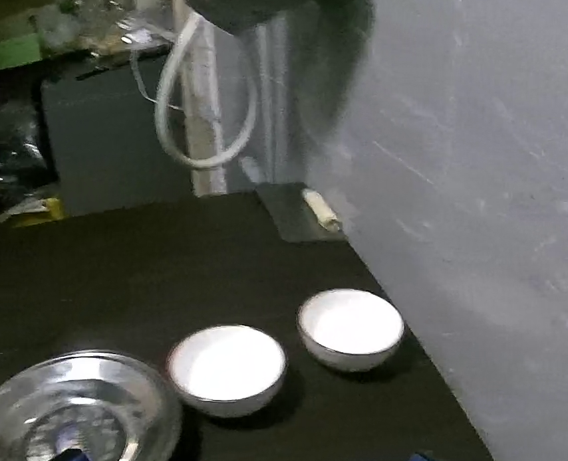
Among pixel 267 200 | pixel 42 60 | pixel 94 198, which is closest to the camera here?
pixel 267 200

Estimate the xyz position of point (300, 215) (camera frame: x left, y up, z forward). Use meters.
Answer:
(-0.023, 0.021, 0.671)

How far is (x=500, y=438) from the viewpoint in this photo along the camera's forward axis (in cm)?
32.4

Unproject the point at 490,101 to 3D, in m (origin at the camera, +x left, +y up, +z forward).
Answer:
(-0.140, 0.094, 0.310)

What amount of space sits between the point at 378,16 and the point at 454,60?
0.13 meters

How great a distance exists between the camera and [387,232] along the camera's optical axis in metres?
0.51

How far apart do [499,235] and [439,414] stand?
152 mm

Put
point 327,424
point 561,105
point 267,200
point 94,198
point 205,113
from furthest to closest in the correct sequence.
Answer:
point 94,198 → point 205,113 → point 267,200 → point 327,424 → point 561,105

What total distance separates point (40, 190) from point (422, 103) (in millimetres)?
1721

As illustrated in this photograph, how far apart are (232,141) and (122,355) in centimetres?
66.3

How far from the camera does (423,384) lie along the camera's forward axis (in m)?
0.40

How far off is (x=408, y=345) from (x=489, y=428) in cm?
12.1

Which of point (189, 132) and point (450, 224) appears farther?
point (189, 132)

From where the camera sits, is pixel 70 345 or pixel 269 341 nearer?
pixel 269 341

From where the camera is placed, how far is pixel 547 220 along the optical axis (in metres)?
0.27

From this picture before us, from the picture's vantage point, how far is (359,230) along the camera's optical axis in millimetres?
585

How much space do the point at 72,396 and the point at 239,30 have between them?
493mm

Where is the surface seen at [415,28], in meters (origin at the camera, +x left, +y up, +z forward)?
(-0.111, 0.176, 0.385)

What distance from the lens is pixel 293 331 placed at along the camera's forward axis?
1.518ft

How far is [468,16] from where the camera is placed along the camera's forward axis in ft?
1.02

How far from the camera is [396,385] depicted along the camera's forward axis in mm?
395

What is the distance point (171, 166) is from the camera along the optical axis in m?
1.37
